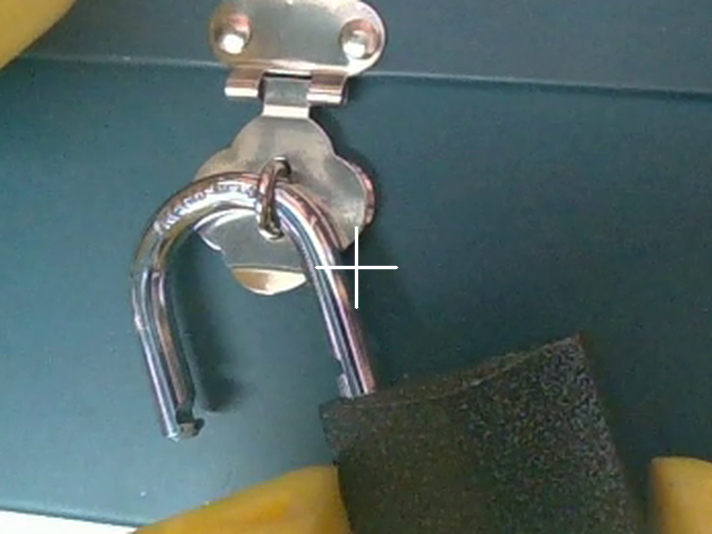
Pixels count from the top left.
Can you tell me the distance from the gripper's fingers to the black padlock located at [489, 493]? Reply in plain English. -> From the end effector fingertips to the black padlock located at [489, 493] it is 13 mm.
